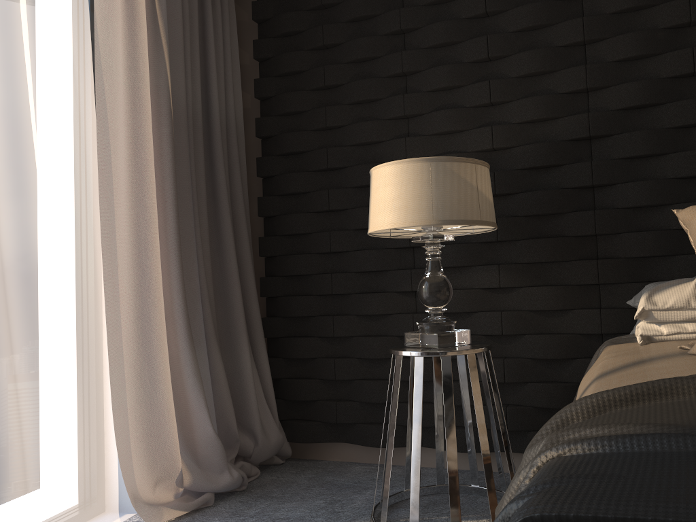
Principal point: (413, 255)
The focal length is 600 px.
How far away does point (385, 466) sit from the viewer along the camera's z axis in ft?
7.20

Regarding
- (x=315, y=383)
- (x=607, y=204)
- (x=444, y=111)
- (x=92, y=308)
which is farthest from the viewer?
(x=315, y=383)

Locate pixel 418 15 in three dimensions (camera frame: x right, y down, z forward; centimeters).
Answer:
(2, -109, 272)

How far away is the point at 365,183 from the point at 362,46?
65 centimetres

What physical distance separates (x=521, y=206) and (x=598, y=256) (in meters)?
0.38

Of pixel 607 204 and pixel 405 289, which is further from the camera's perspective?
pixel 405 289

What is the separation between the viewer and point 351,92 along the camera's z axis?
2816mm

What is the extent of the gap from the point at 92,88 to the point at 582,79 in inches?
73.1

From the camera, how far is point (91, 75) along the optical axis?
6.88 feet

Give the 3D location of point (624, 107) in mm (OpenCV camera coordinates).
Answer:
(842, -592, 2390)

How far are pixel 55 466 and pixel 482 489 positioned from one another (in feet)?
4.81

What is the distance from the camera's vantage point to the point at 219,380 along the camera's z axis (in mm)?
2507

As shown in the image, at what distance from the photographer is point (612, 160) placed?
2.40 m

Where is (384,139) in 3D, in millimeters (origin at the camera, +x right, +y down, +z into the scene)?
(-135, -532, 2758)

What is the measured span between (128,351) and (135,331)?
0.08 meters

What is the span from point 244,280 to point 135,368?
776 millimetres

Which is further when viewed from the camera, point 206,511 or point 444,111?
point 444,111

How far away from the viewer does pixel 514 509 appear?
0.68m

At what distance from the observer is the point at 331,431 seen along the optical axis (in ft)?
9.26

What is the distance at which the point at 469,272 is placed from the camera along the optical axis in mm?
2609

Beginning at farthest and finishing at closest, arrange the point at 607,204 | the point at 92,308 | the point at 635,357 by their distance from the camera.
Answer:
the point at 607,204 → the point at 92,308 → the point at 635,357

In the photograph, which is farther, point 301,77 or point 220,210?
point 301,77

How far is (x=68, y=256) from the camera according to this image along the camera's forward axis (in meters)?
1.96
